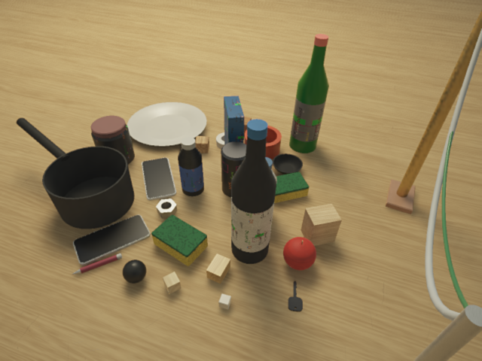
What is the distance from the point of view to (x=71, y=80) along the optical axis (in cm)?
121.3

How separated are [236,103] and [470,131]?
743 millimetres

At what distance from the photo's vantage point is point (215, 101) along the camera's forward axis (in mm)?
1128

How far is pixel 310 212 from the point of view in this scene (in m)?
0.679

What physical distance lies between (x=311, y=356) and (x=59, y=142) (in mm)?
833

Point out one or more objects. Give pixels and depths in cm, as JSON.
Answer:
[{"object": "sponge", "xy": [180, 240], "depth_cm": 66.4}, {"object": "pen", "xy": [99, 264], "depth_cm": 65.3}]

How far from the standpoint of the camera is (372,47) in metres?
1.496

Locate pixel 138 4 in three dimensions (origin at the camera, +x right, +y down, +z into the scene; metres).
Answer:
(-0.570, -0.979, 1.884)

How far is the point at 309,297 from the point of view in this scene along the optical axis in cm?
62.1

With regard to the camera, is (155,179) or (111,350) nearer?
(111,350)

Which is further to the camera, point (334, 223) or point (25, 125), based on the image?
point (25, 125)

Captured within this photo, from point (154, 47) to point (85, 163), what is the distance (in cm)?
83.0

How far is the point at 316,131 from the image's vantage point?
2.924 feet

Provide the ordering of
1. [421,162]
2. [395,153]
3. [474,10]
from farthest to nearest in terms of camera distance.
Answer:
1. [474,10]
2. [395,153]
3. [421,162]

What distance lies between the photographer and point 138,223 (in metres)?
0.729

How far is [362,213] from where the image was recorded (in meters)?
0.773

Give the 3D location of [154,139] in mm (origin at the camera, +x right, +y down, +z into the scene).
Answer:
(-242, -115, 953)

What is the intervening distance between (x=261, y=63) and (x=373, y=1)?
112.2cm
